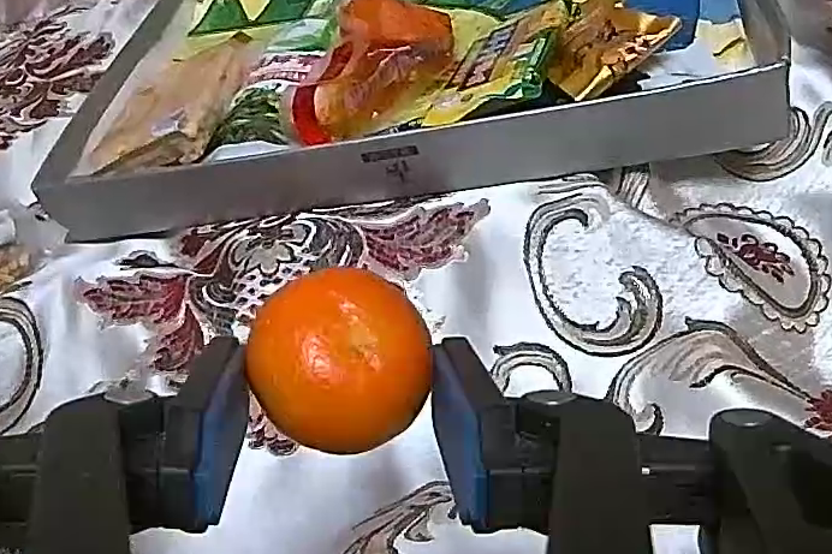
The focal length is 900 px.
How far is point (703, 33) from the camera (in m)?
0.41
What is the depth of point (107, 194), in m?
0.42
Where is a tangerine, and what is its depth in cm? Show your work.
Pixel: (339, 359)
Edges: (339, 267), (339, 454)
Size in the image = 454 - 267 = 187 px
Real size ~ 3.0 cm
Depth = focal length * real size / size in the image = 900 * 3.0 / 187 = 14.4 cm
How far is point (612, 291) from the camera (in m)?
0.32
